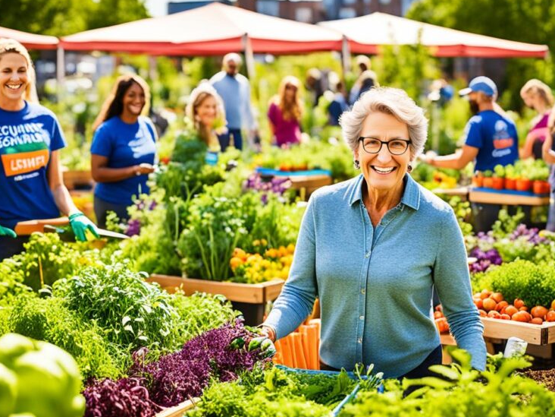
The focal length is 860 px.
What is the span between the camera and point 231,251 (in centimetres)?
565

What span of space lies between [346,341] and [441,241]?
0.48 meters

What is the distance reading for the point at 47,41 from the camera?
11720mm

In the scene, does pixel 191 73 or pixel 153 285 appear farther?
pixel 191 73

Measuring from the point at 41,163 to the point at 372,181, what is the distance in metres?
2.64

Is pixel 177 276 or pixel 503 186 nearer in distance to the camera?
pixel 177 276

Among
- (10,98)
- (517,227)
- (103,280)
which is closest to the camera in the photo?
(103,280)

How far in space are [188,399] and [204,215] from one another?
9.02 feet

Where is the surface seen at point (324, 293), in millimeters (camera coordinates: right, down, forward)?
(168, 300, 3036)

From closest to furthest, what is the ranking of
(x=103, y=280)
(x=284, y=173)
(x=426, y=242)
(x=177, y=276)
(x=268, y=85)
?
(x=426, y=242), (x=103, y=280), (x=177, y=276), (x=284, y=173), (x=268, y=85)

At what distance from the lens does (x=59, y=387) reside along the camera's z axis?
1756 mm

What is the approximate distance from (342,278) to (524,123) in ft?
48.1

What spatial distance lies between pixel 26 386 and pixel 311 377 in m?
1.19

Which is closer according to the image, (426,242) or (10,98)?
(426,242)

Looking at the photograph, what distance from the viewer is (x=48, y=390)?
1743 mm

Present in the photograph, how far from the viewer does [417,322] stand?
301 cm

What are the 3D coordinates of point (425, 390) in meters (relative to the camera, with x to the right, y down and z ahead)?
(0.35, 0.44, 2.05)

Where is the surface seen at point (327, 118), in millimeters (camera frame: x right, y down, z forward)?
(949, -1709, 16419)

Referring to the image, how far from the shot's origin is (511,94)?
2772 cm

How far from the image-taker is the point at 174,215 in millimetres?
5779

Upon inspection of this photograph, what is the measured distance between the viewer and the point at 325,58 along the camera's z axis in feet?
94.7

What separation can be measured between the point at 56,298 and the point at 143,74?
25.8m

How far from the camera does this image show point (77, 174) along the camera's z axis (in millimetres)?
11595
